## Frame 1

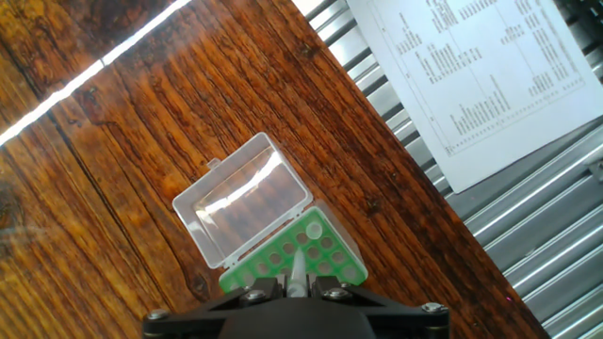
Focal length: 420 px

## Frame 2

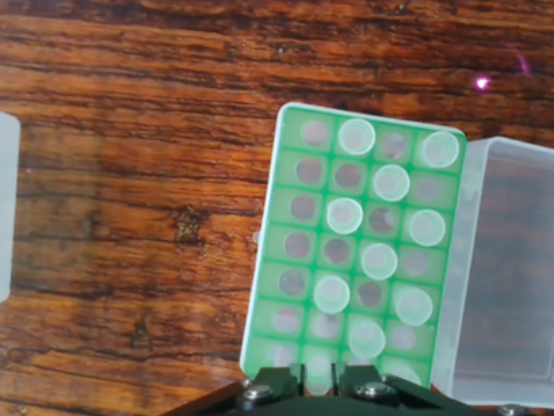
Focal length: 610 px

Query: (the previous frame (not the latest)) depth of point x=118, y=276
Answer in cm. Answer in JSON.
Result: {"result_cm": 57.1}
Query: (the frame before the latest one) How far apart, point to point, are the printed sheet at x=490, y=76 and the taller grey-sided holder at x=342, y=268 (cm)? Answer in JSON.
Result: {"result_cm": 30.3}
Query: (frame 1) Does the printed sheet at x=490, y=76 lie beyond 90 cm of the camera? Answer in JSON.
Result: {"result": false}
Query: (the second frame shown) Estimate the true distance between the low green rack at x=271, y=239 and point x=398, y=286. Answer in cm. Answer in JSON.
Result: {"result_cm": 6.0}
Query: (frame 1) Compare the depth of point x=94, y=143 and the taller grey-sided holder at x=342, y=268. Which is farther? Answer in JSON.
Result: {"result": "point x=94, y=143"}
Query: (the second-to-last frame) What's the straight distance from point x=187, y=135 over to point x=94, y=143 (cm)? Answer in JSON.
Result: {"result_cm": 12.8}
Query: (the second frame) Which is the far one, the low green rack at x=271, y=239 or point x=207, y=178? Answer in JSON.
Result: {"result": "point x=207, y=178"}
